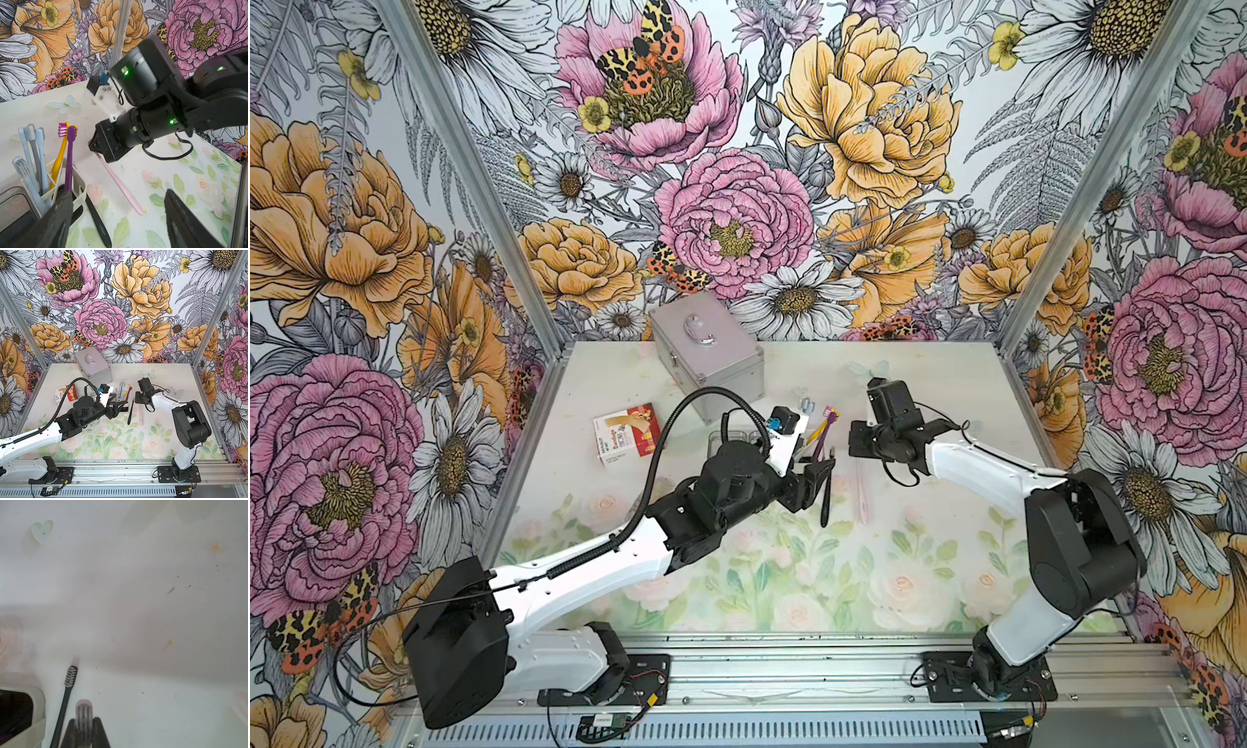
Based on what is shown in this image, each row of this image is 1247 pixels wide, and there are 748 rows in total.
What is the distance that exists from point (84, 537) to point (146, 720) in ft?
0.696

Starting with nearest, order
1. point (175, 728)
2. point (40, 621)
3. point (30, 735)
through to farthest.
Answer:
point (30, 735) → point (175, 728) → point (40, 621)

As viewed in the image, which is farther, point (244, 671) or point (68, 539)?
point (68, 539)

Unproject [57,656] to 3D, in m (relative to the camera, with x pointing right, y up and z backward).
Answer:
(-0.078, -0.036, -0.183)

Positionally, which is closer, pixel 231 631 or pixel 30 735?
pixel 30 735

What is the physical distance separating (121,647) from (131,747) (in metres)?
0.092

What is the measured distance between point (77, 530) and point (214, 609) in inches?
7.14

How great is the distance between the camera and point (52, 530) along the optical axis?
0.216m

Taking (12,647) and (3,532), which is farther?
(3,532)

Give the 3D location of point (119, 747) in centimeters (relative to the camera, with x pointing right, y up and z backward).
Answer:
(-0.6, -11.5, -16.6)

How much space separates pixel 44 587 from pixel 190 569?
170 mm

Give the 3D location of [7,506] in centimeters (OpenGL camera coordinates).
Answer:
(-17.9, 17.0, -22.6)

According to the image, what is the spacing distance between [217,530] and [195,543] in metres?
0.024

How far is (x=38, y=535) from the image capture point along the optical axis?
0.215m

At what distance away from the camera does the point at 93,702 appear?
0.174 metres

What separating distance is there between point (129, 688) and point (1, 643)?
169mm

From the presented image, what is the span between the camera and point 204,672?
7.14 inches

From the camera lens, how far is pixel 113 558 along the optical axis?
20.6cm

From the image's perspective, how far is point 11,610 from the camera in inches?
7.62

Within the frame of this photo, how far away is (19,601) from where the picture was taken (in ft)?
0.643

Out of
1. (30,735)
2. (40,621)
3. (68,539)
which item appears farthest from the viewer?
(68,539)

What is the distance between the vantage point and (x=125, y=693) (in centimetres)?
17.6

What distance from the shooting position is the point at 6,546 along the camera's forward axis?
0.213m
